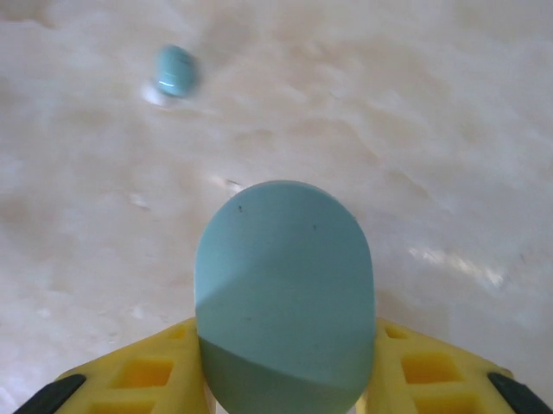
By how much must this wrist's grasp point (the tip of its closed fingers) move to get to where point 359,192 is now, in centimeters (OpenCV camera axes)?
(3.4, -4.3, 5.0)

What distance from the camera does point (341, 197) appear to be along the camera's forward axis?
144 mm

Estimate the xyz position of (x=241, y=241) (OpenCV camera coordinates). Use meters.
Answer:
(-0.008, 0.007, 0.073)

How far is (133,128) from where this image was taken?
0.167 m

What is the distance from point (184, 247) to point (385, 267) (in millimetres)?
91

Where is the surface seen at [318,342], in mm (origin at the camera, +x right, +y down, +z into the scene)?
(9, 29, 73)

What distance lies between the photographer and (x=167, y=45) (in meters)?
0.164

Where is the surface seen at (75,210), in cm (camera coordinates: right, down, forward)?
(-10.3, 0.0, 17.3)

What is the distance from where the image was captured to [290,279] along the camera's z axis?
2.85 inches

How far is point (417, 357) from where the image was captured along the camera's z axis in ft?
0.224

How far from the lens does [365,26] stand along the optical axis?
0.144 metres

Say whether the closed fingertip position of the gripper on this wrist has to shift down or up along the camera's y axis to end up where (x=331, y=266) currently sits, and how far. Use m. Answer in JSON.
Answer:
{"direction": "up", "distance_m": 0.023}

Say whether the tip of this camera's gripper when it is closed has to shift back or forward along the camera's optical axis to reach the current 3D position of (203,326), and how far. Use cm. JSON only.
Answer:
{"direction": "back", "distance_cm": 1.9}

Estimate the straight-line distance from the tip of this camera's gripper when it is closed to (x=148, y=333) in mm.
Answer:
96

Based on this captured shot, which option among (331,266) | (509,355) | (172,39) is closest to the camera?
(331,266)

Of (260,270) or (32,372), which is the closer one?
(260,270)

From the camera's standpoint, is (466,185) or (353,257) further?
(466,185)

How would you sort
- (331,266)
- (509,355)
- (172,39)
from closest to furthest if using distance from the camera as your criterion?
(331,266), (509,355), (172,39)

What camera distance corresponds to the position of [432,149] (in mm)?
137

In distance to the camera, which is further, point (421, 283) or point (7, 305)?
point (7, 305)

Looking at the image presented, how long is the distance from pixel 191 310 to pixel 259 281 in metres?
0.098

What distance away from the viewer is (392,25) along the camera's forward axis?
0.141 metres

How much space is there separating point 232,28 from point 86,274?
14.0 centimetres

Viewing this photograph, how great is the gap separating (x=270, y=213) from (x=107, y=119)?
137 mm

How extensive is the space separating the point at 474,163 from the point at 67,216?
192 mm

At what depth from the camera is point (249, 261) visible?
73 millimetres
